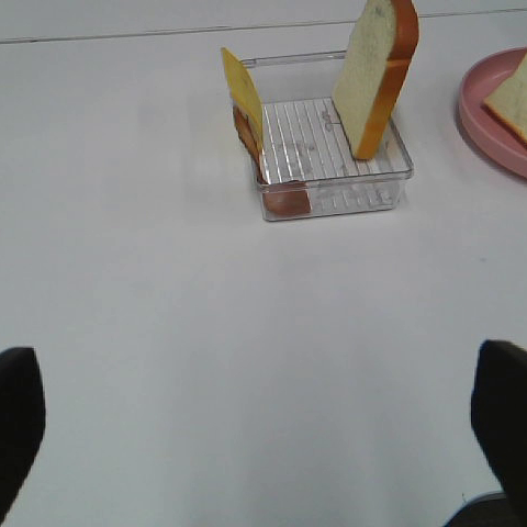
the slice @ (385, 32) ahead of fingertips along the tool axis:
391 millimeters
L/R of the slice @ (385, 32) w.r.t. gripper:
right
